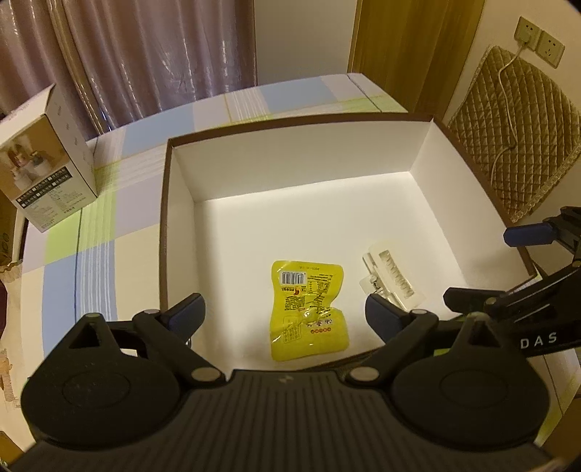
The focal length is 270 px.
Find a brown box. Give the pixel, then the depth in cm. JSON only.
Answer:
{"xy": [165, 218], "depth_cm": 21.6}

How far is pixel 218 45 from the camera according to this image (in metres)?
1.074

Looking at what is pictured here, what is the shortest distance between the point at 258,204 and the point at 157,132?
0.270 m

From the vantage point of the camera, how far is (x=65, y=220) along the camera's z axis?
34.0 centimetres

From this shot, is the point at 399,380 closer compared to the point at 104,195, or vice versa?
the point at 399,380

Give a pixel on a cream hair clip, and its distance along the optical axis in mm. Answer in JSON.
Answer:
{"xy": [390, 281], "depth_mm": 280}

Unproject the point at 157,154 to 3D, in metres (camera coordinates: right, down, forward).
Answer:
(-0.218, -0.132, 0.414)

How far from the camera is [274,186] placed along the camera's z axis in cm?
36.5

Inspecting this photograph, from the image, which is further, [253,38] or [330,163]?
[253,38]

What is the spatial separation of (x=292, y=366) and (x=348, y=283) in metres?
0.112

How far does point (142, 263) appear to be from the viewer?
1.021ft

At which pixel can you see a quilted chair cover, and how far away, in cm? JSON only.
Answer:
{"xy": [508, 153], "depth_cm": 58.1}

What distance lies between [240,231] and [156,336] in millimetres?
263

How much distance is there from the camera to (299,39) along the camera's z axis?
2.387 ft

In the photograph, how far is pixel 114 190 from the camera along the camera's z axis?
1.227ft

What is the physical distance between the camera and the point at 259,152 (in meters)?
0.307

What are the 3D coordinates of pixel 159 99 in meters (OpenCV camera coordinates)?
(-0.663, -0.694, 1.193)

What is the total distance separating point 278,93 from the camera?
51.2 cm

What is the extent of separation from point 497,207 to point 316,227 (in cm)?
22.5

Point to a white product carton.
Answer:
(44, 178)

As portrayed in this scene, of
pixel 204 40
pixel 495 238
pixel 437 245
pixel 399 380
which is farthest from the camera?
pixel 204 40

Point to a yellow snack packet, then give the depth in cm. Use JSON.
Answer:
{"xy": [307, 309], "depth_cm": 27.5}
